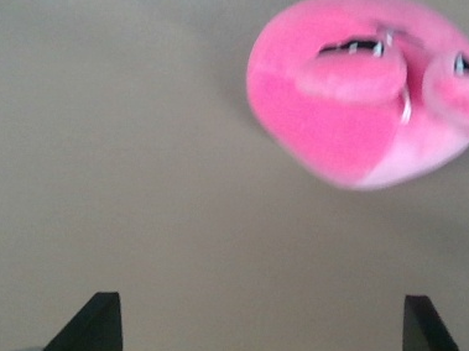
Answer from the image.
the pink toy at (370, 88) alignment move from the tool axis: right by 0.053 m, then up by 0.084 m
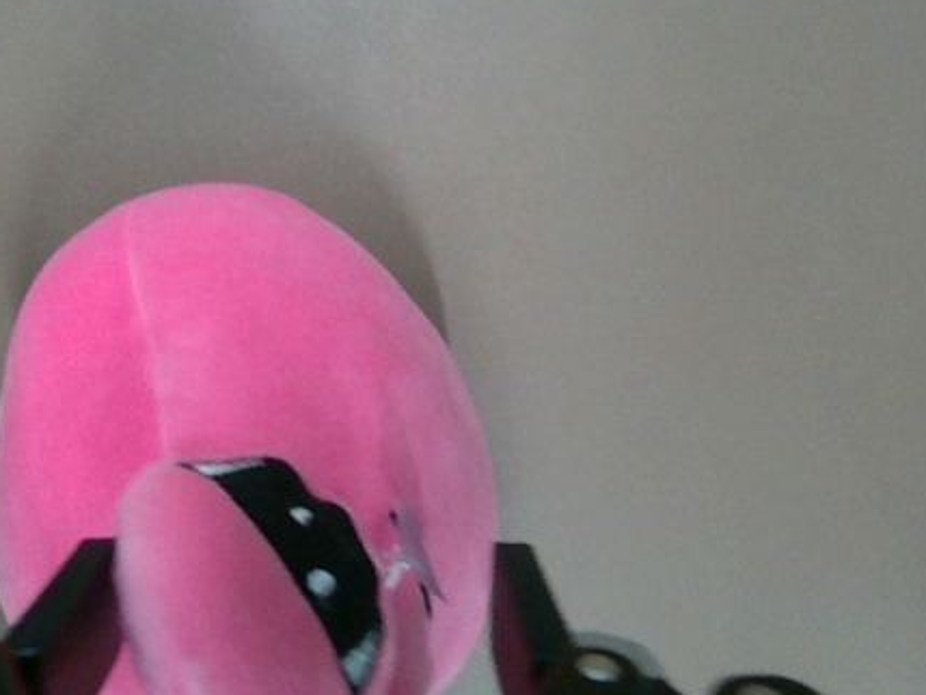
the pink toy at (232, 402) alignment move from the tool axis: left by 0.016 m, then up by 0.039 m
